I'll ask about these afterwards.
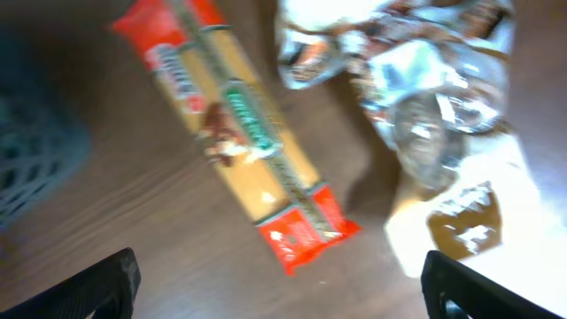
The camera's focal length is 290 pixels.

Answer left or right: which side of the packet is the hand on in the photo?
Right.
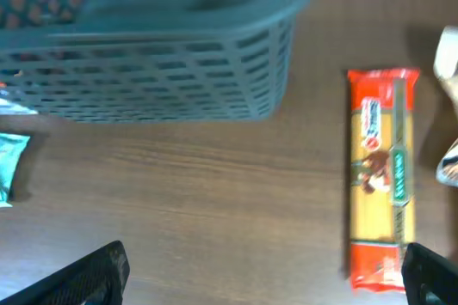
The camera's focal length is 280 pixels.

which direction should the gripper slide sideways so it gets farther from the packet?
Left.
